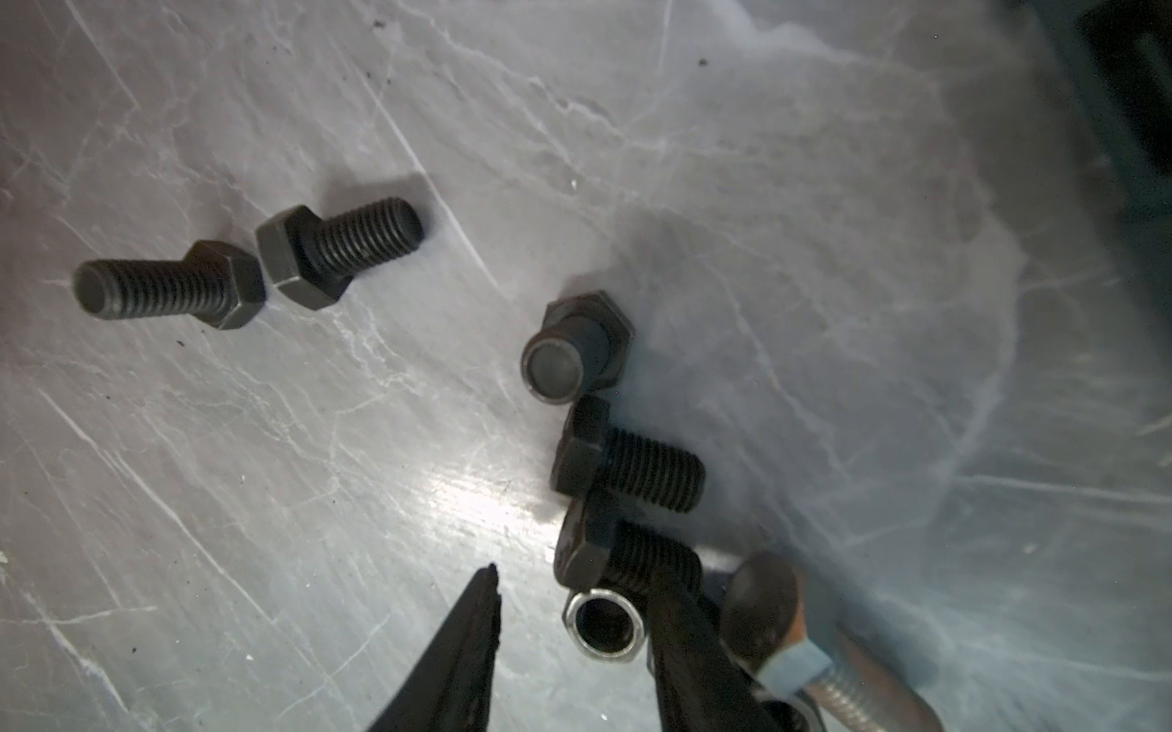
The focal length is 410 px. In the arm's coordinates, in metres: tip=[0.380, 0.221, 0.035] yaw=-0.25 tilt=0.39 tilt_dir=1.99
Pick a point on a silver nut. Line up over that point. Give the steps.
Silver nut: pixel (603, 624)
Where the gripper would land: (568, 590)
Error right in the picture ≈ 0.007 m
Error up in the picture ≈ -0.018 m
Picture right, in the arm's axes = (cos(yaw), sin(yaw)) = (cos(-0.25), sin(-0.25)) = (0.969, -0.247)
Picture up, in the arm's axes = (-sin(yaw), cos(yaw)) = (0.247, 0.969)
Move = error right × picture right + error up × picture up = 0.007 × (0.969, -0.247) + (-0.018) × (0.247, 0.969) = (0.002, -0.019) m
Goal = tip + move = (0.380, 0.221) + (0.002, -0.019) = (0.382, 0.202) m
Length of the move = √(0.002² + (-0.019)²) = 0.019 m
Lined up before the move (within 0.02 m)? 0.019 < 0.02, so yes
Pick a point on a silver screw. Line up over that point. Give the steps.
Silver screw: pixel (850, 691)
Where the gripper would land: (568, 590)
Error right in the picture ≈ 0.060 m
Error up in the picture ≈ -0.013 m
Picture right, in the arm's axes = (cos(yaw), sin(yaw)) = (cos(-0.25), sin(-0.25)) = (0.969, -0.247)
Picture up, in the arm's axes = (-sin(yaw), cos(yaw)) = (0.247, 0.969)
Move = error right × picture right + error up × picture up = 0.060 × (0.969, -0.247) + (-0.013) × (0.247, 0.969) = (0.055, -0.027) m
Goal = tip + move = (0.380, 0.221) + (0.055, -0.027) = (0.435, 0.194) m
Length of the move = √(0.055² + (-0.027)²) = 0.061 m
Lined up before the move (within 0.02 m)? 0.061 ≥ 0.02, so no
